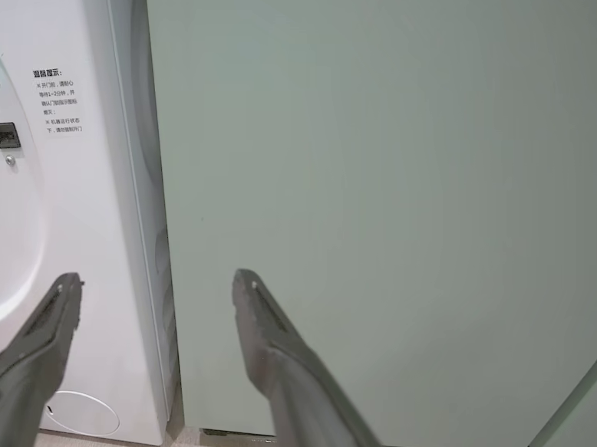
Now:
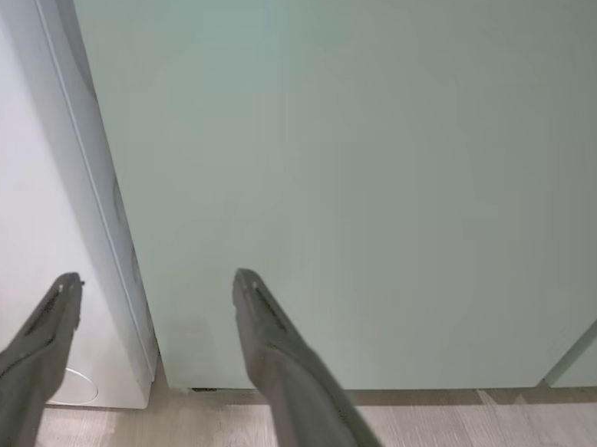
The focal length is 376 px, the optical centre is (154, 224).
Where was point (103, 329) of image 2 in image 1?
[135, 365]
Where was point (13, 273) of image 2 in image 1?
hidden
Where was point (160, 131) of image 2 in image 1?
[208, 211]
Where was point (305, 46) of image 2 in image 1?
[322, 162]
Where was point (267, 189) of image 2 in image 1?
[287, 261]
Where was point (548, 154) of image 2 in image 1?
[513, 253]
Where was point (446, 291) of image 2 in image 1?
[435, 358]
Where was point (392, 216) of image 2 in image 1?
[388, 291]
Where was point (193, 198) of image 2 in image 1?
[227, 263]
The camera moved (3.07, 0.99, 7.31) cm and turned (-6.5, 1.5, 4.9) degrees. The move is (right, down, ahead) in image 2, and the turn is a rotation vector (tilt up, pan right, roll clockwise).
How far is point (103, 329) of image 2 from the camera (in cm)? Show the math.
Match in image 1: (135, 365)
Lens distortion: small
With the camera's turn undone = (135, 365) rotated by (6.5, -1.5, -4.9) degrees = (136, 320)
Disparity in x = 136 - 103 = 33 px
Pixels from centre = 136 - 154 = -18 px
Depth = (focal length × move right - pixels from centre × move ahead) / disparity = (376 × 3.07 - (-18) × 7.31) / 33 = (1154.32 - (-131.58)) / 33 = 1285.9 / 33 = 39.0 cm
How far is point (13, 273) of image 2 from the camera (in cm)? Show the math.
Match in image 1: hidden, so can't triangulate
Depth ≈ 34.6 cm
